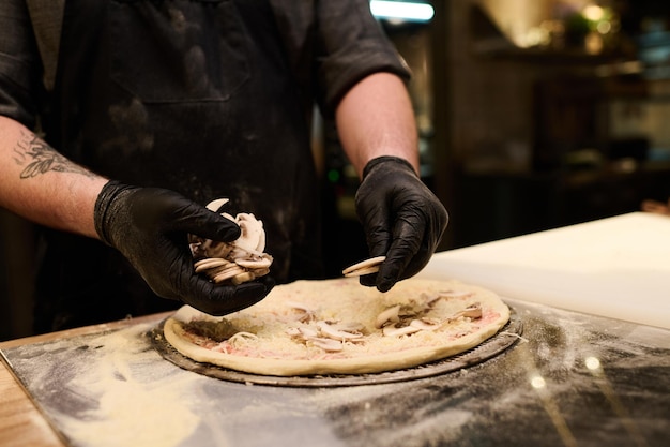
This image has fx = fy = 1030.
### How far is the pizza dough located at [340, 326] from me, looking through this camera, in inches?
40.9 in.

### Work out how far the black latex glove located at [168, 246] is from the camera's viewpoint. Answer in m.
0.973 m.

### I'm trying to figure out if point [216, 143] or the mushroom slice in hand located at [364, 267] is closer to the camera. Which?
The mushroom slice in hand located at [364, 267].

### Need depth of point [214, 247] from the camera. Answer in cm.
100.6 cm.

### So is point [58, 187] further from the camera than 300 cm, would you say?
No.

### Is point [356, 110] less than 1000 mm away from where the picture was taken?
No.

